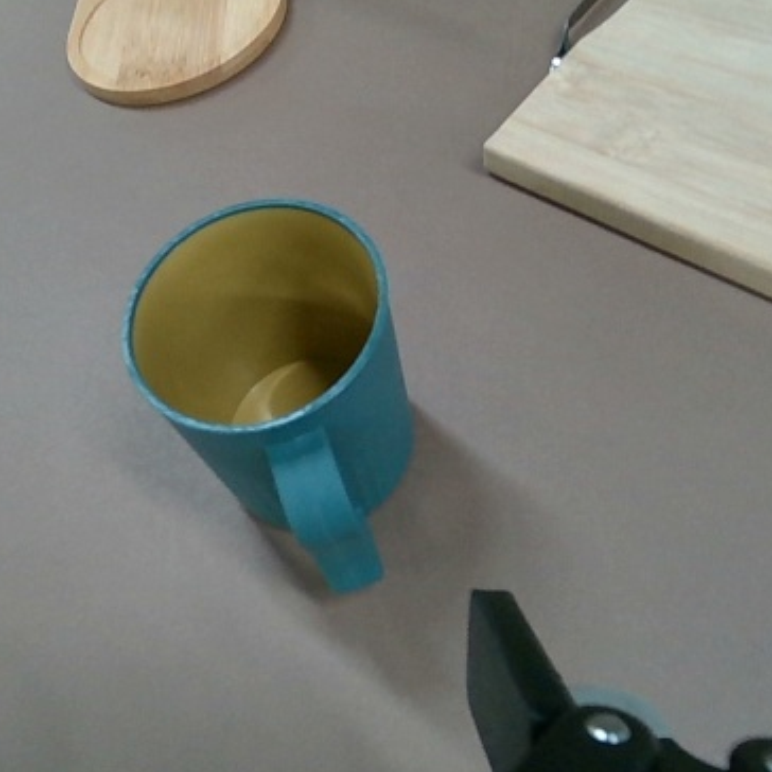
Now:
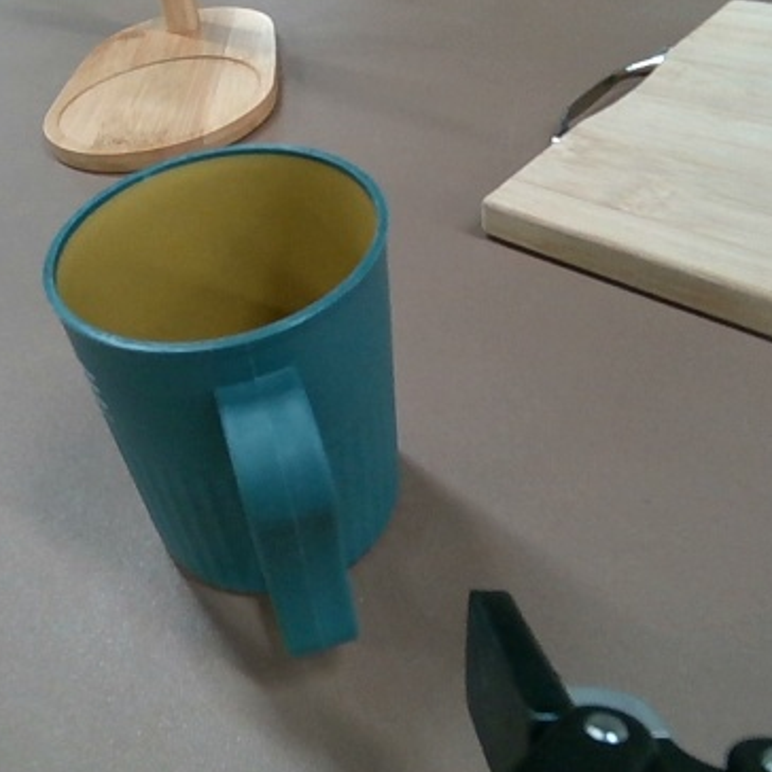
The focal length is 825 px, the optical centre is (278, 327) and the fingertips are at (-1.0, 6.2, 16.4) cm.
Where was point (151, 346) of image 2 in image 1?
[216, 426]
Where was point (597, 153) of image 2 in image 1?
[591, 83]
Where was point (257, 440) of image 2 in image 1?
[300, 493]
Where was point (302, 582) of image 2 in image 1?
[340, 563]
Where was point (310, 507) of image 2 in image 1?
[342, 533]
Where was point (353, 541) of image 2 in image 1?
[376, 490]
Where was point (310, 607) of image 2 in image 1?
[347, 573]
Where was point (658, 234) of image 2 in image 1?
[639, 183]
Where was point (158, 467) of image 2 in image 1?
[226, 477]
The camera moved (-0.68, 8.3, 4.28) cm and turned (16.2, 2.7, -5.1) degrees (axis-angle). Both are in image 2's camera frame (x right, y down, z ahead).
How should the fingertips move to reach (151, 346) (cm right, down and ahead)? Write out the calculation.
Match in image 1: (216, 426)
Lens distortion: small
Without the rotation = (216, 426) rotated by (-16.2, -2.7, 5.1) degrees = (150, 670)
Parallax in y = 670 − 346 = 324 px
Pixels from centre = 670 − 327 = 343 px
Depth = (focal length × move down − pixels from centre × move ahead) ÷ parallax = (825 × 8.3 − 343 × 4.28) ÷ 324 = (6847.5 − 1468.04) ÷ 324 = 5379.46 ÷ 324 = 16.6 cm
Right of the camera = (x − centre x) × depth ÷ focal length = (151 − 278) × 16.6 ÷ 825 = -2.6 cm
Down from the camera = (y − centre y) × depth ÷ focal length = (346 − 327) × 16.6 ÷ 825 = 0.4 cm
Offset = (right, down, depth) − fingertips = (-2.6, 0.4, 16.6) − (-1.0, 6.2, 16.4) = (-1.6, -5.8, 0.2) cm
If I closed now, would that point be between the fingertips? no
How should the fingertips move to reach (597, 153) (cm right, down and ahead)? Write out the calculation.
Match in image 1: (591, 83)
Lens distortion: small
Without the rotation = (591, 83) rotated by (-16.2, -2.7, 5.1) degrees = (546, 350)
Parallax in y = 350 − 153 = 197 px
Pixels from centre = 350 − 327 = 23 px
Depth = (focal length × move down − pixels from centre × move ahead) ÷ parallax = (825 × 8.3 − 23 × 4.28) ÷ 197 = (6847.5 − 98.44) ÷ 197 = 6749.06 ÷ 197 = 34.3 cm
Right of the camera = (x − centre x) × depth ÷ focal length = (597 − 278) × 34.3 ÷ 825 = 13.3 cm
Down from the camera = (y − centre y) × depth ÷ focal length = (153 − 327) × 34.3 ÷ 825 = -7.2 cm
Offset = (right, down, depth) − fingertips = (13.3, -7.2, 34.3) − (-1.0, 6.2, 16.4) = (14.3, -13.4, 17.9) cm
If I closed now, would that point be between the fingertips? no
